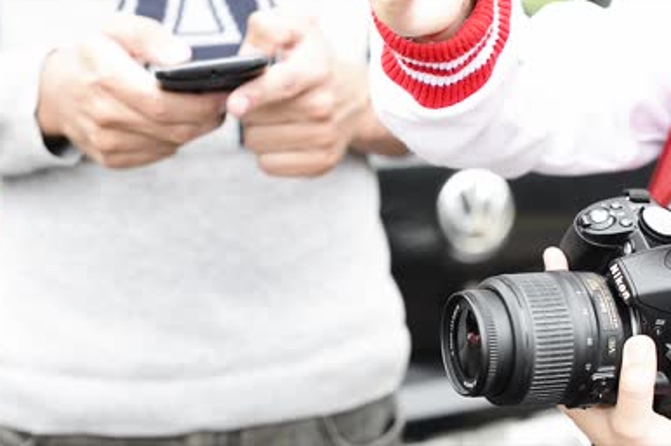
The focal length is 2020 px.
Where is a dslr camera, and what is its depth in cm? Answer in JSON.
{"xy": [605, 314], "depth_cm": 100.0}
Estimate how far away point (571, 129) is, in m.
1.076
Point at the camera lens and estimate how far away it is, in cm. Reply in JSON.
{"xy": [534, 339], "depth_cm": 98.8}
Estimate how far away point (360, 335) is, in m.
1.253
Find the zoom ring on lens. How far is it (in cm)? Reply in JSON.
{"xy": [548, 339], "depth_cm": 99.2}
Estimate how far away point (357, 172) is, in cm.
125.5
